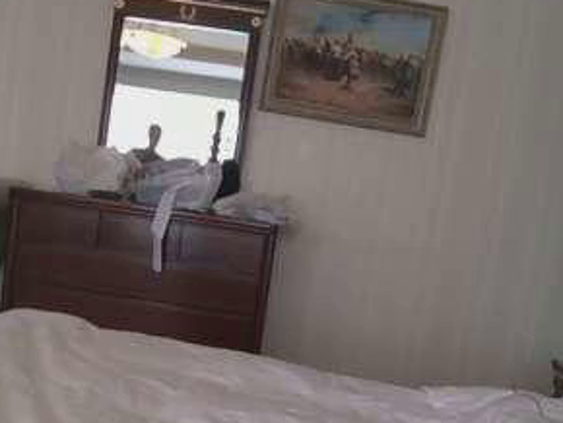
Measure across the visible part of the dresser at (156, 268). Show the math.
Real size: about 116.0 cm
Edge pixels: (6, 243), (269, 288)
Size in the image = sqrt((269 - 6)^2 + (288 - 243)^2) = 267 px
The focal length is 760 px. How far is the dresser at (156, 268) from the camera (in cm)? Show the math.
Distance = focal length * real size / size in the image = 760 * 116.0 / 267 = 330.2 cm
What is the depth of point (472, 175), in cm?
368.5
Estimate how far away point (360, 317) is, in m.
3.787
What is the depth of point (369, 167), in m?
3.703
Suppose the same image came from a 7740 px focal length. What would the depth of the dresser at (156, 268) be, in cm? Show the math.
Distance = focal length * real size / size in the image = 7740 * 116.0 / 267 = 3362.7 cm
